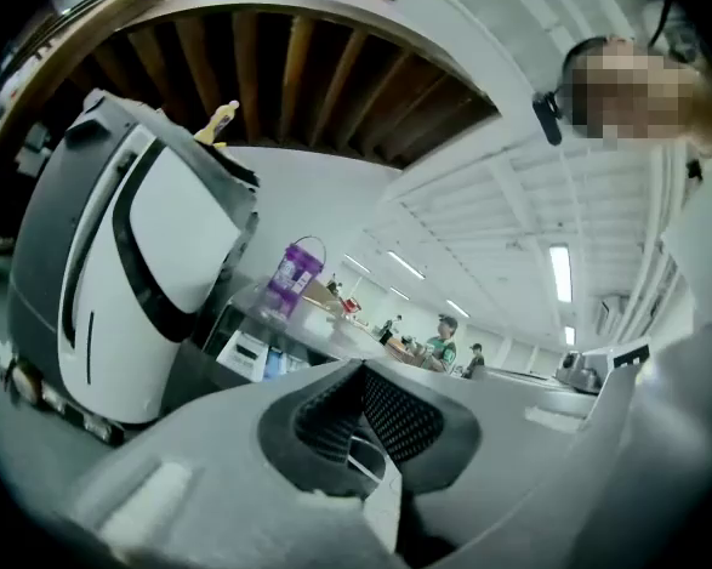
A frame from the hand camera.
Input: depth from camera for the surface at <239, 240>
[meters] Answer in JSON.
Output: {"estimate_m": 1.04}
Input: Please tell me the depth of the surface at <453, 193> as seen from the camera. [meters] Answer in JSON.
Output: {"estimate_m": 1.91}
Input: Could you estimate how far the surface at <455, 292> is from the camera in meters? Answer in JSON.
Output: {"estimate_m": 4.55}
Input: Give the depth of the surface at <279, 249> relative to the camera. [meters] Answer in JSON.
Output: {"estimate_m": 1.62}
Input: Verify: the surface at <232, 274> has smaller depth from the camera than the surface at <414, 175>. Answer in JSON.
Output: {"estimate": true}
